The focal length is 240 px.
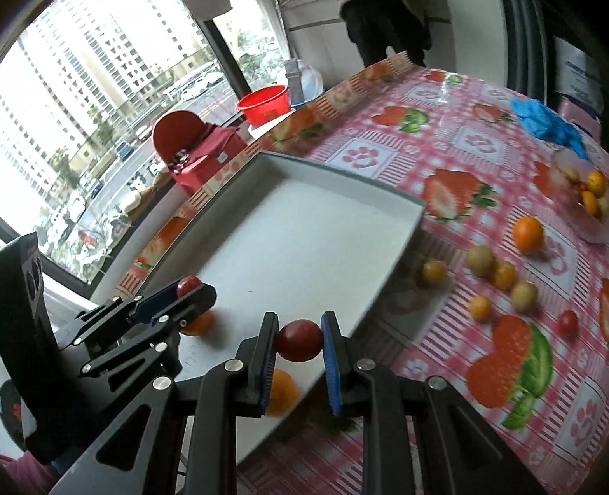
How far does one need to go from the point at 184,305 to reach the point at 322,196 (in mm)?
176

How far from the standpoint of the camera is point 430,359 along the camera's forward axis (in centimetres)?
14.2

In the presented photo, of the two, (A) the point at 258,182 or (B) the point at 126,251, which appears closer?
(A) the point at 258,182

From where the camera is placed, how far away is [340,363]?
76 mm

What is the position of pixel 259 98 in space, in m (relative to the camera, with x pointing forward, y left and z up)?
(1.339, 0.291, 0.991)

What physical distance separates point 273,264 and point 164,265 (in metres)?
0.133

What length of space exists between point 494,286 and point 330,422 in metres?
0.169

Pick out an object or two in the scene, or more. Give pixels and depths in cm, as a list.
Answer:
- pink checked tablecloth (440, 149): 24.8 cm

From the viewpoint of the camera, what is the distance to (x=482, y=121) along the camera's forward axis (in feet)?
0.843

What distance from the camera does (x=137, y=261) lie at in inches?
9.89

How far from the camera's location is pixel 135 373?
80mm

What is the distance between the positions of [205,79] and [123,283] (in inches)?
113.10

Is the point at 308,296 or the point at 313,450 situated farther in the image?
the point at 308,296

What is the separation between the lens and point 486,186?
0.199 meters

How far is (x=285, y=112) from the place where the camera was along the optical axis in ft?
4.217

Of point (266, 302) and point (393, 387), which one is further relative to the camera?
point (266, 302)

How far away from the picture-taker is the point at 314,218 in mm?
239

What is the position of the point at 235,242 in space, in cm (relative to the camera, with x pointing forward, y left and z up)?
(25.3, 7.5, 0.6)
